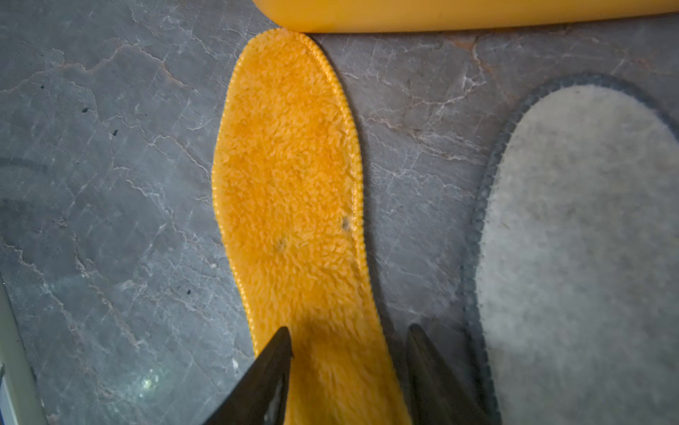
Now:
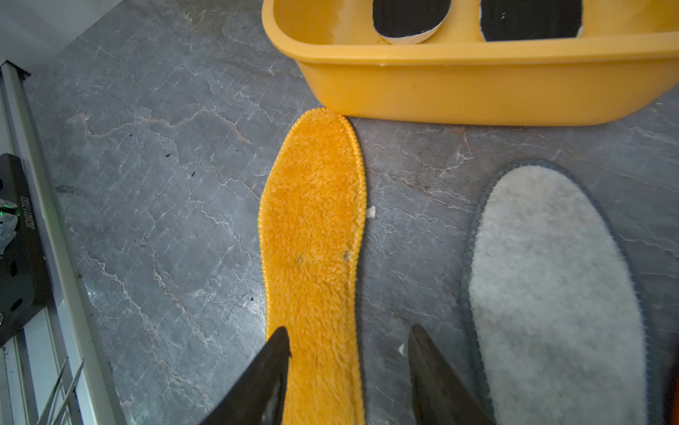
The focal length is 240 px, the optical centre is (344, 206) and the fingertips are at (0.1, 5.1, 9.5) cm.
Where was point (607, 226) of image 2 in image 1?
out of view
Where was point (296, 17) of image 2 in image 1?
out of view
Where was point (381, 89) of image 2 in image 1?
out of view
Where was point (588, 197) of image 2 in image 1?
[673, 129]
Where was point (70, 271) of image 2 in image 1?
out of view
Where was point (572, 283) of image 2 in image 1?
[639, 266]
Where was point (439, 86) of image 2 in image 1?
out of view
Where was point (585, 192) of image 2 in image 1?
[667, 121]
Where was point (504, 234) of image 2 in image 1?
[531, 194]
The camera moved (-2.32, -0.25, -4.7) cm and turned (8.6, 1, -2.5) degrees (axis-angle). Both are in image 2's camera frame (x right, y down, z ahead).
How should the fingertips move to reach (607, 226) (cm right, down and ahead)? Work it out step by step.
Same point in image 1: out of view, so can't triangulate
Depth ≈ 12.9 cm
Right of the camera = (x - centre x) · depth / focal length = (607 - 344) · 12.9 / 240 = 14.1 cm
Down from the camera = (y - centre y) · depth / focal length = (226 - 206) · 12.9 / 240 = 1.1 cm
Offset = (right, down, depth) - fingertips = (14.1, 1.1, 12.9) - (0.1, 5.1, 9.5) = (14.0, -4.0, 3.4) cm
Would the fingertips close on that exact spot? no
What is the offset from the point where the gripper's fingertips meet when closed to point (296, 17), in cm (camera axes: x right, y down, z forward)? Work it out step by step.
Same point in image 1: out of view, so can't triangulate
Depth ≈ 16.5 cm
Right of the camera ≈ -3.3 cm
Down from the camera ≈ -12.1 cm
Offset = (right, down, depth) - fingertips = (-3.3, -12.1, 16.5) - (0.1, 5.1, 9.5) = (-3.4, -17.2, 7.0) cm
Would the fingertips close on that exact spot? no
